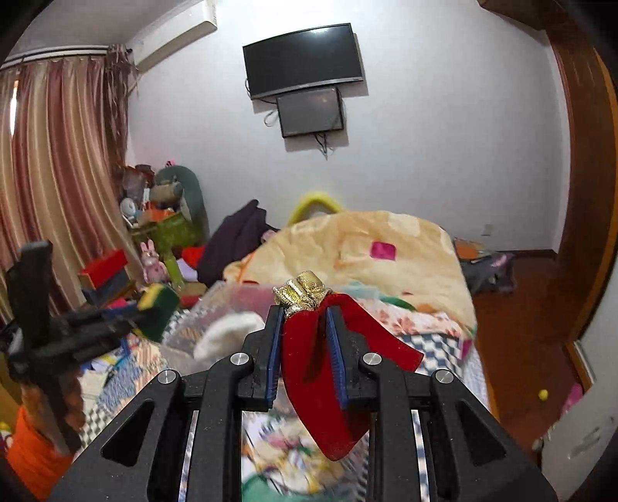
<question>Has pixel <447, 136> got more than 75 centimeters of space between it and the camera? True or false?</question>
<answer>true</answer>
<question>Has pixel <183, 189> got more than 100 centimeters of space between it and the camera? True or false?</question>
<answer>true</answer>
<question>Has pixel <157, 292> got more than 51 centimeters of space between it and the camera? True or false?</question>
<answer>false</answer>
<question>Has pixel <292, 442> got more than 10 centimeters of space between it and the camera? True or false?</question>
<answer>true</answer>
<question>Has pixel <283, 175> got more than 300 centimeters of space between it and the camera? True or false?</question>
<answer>false</answer>
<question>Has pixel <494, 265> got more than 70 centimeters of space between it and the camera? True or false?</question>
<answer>true</answer>
